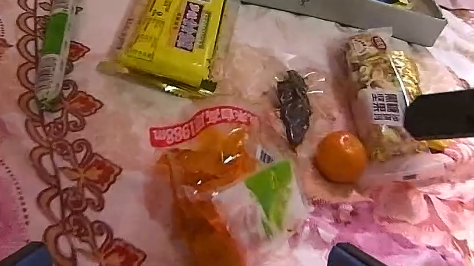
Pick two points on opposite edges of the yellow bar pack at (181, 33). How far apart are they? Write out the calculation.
Real size ≈ 5.6 cm
Edge pixels: (135, 21), (217, 43)
Size in pixels = √((217 - 135)² + (43 - 21)²) = 85 px
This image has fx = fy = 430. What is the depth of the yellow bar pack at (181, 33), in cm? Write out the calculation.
Distance from the camera = focal length · real size / size in pixels = 430 · 5.6 / 85 = 28.3 cm
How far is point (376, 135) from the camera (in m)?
0.268
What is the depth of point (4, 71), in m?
0.252
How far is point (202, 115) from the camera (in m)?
0.253
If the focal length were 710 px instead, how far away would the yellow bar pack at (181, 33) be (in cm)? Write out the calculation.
Distance from the camera = focal length · real size / size in pixels = 710 · 5.6 / 85 = 46.8 cm
